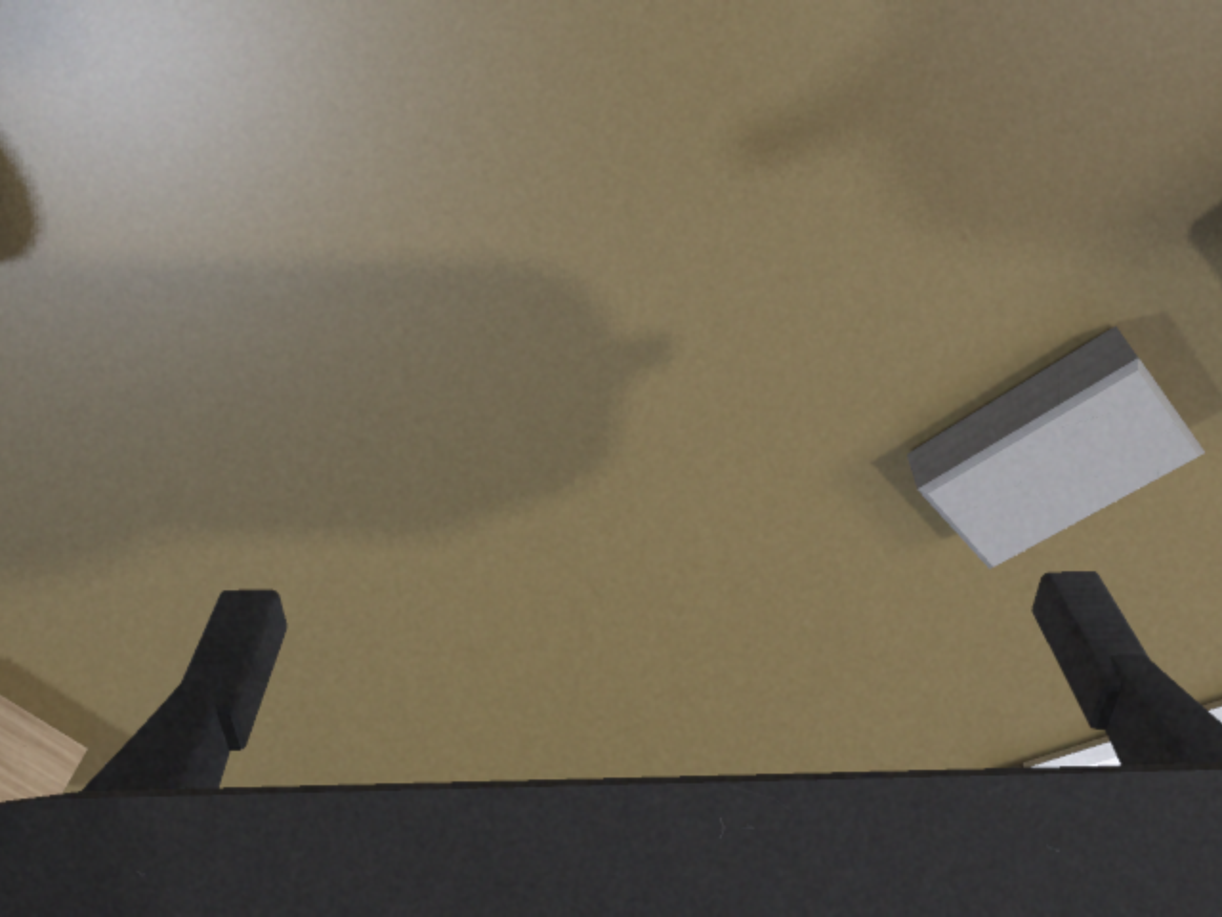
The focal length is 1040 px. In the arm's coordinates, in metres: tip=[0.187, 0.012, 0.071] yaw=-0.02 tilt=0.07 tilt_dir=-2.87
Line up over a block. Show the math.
Block: pixel (1053, 449)
Spot straight below the gripper: (669, 254)
Offset right in the picture ≈ 0.083 m
Offset up in the picture ≈ -0.036 m
Picture right, in the arm's axes = (cos(yaw), sin(yaw)) = (cos(-0.02), sin(-0.02)) = (1.000, -0.020)
Picture up, in the arm's axes = (-sin(yaw), cos(yaw)) = (0.020, 1.000)
Move = offset right * picture right + offset up * picture up = 0.083 * (1.000, -0.020) + (-0.036) * (0.020, 1.000) = (0.082, -0.038) m
Goal = tip + move = (0.187, 0.012) + (0.082, -0.038) = (0.269, -0.026) m
Length of the move = sqrt(0.082^2 + (-0.038)^2) = 0.090 m
Lined up before moving (within 0.02 m)? 0.090 >= 0.02, so no
